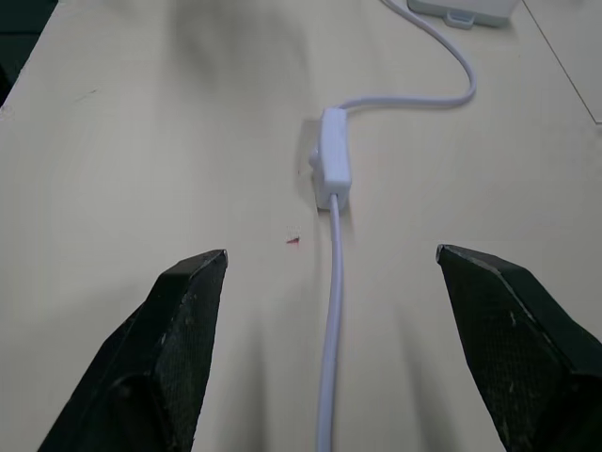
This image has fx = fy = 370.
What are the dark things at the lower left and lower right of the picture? The gripper's two fingers
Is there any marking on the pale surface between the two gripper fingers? Yes, there is a small reddish and dark mark on the otherwise plain surface.
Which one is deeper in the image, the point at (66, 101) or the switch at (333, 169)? point at (66, 101)
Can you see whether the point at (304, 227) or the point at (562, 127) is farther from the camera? point at (562, 127)
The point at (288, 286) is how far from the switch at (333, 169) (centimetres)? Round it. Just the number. 6
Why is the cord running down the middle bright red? The cord isn't red; it is a pale white or light lavender colour.
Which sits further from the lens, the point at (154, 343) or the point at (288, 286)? point at (288, 286)
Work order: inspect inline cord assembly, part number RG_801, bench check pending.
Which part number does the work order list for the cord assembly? The work order lists part number RG_801.
